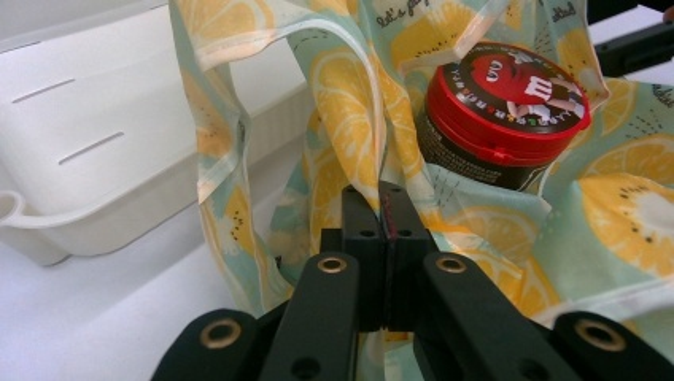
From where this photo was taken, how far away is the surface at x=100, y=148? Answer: 19.1 centimeters
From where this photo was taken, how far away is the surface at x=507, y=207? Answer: 14.1 centimeters
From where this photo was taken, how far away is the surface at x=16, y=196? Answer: 12.9 centimeters
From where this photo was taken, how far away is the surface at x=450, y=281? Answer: 6.6 centimeters
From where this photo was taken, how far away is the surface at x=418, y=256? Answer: 7.8 centimeters
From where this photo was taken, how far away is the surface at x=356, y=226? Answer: 8.3 centimeters
